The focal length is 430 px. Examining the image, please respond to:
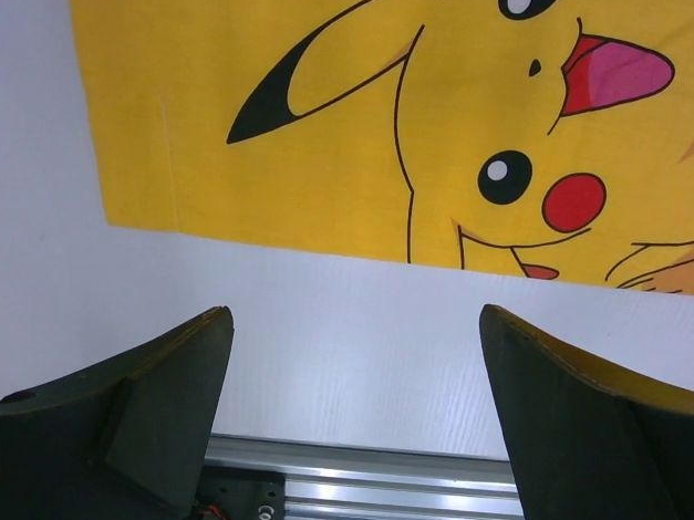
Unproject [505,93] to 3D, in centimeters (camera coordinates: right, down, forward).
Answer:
(7.7, -8.1, 20.8)

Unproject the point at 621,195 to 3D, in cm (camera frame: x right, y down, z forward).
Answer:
(14.8, -3.5, 22.9)

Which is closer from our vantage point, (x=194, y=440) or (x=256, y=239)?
(x=194, y=440)

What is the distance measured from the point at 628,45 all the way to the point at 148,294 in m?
0.293

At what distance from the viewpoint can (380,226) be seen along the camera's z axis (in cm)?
24.5

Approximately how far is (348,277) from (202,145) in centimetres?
11.0

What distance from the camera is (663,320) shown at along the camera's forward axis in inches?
10.45

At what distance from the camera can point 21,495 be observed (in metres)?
0.061

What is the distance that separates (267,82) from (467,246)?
13.9cm

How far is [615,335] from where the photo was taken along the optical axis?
273 mm

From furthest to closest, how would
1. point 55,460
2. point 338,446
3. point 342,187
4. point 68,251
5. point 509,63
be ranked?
point 338,446, point 68,251, point 342,187, point 509,63, point 55,460

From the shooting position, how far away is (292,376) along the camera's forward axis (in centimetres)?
30.2

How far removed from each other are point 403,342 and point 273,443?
140 mm

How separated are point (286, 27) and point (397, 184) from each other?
93mm

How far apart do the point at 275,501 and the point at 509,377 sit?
1.030 feet

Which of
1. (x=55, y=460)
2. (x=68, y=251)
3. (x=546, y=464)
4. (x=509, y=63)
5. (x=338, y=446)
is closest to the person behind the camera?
(x=55, y=460)

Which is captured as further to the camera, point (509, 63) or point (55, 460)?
point (509, 63)

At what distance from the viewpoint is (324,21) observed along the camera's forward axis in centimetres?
19.8

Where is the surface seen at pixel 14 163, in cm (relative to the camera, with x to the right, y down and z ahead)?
(-18.2, -5.3, 23.7)

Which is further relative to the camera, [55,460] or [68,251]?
[68,251]

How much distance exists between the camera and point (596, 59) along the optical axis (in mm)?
199

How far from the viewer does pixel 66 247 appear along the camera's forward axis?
0.260 metres

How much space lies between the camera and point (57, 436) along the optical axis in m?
0.064
